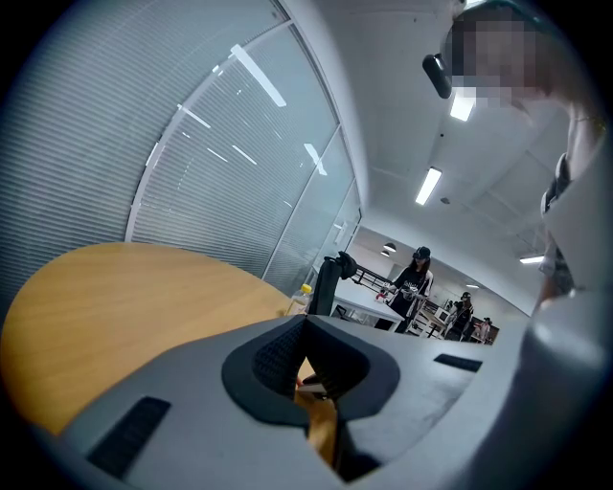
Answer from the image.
What distance is the spot at (407,223) from the camera at? Answer: Approximately 12 feet
Tell me the distance from the viewpoint to the spot at (323,250). Answer: Approximately 8 feet
How far away does the spot at (276,221) sit from the point where this was shot? Answer: Approximately 4 feet
